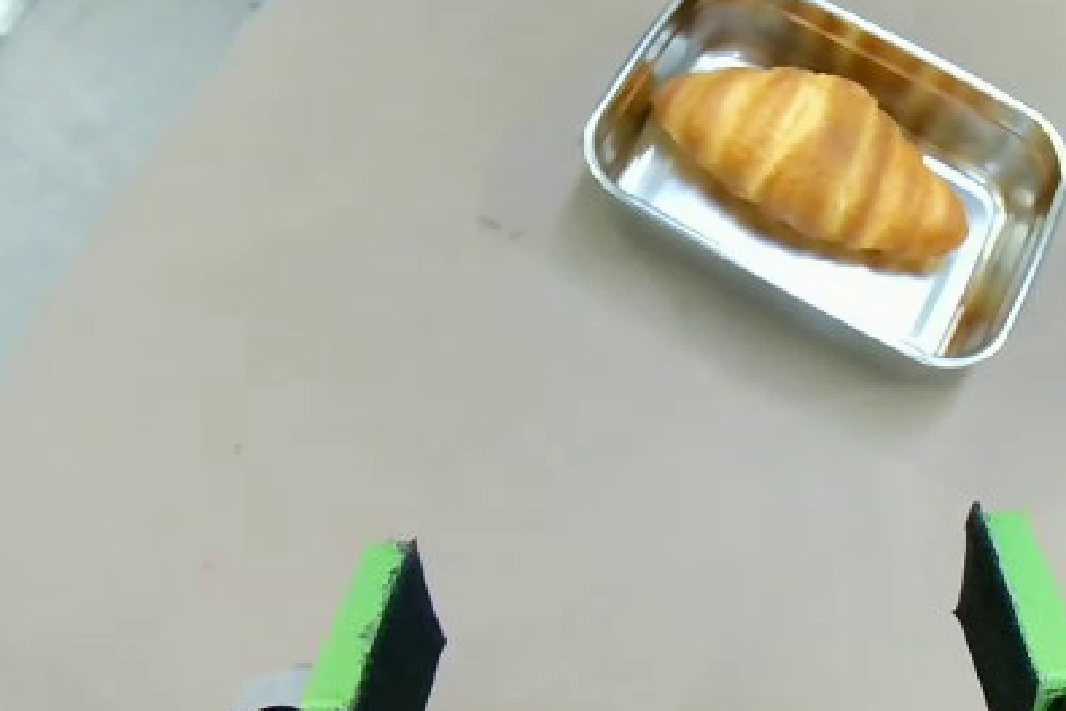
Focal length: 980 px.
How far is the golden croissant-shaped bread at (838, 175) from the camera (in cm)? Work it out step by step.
Actual size ≈ 12.6 cm
Edges: (713, 73), (938, 257)
Apparent size = √((938 − 713)² + (257 − 73)²) = 291 px
Distance from the camera = focal length × actual size / apparent size = 980 × 12.6 / 291 = 42.4 cm
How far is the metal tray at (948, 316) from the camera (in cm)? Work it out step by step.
Actual size ≈ 19.1 cm
Edges: (629, 59), (1034, 267)
Apparent size = √((1034 − 629)² + (267 − 59)²) = 455 px
Distance from the camera = focal length × actual size / apparent size = 980 × 19.1 / 455 = 41.1 cm
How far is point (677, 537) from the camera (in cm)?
38.2
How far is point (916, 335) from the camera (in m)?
0.416
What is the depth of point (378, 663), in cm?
11.1
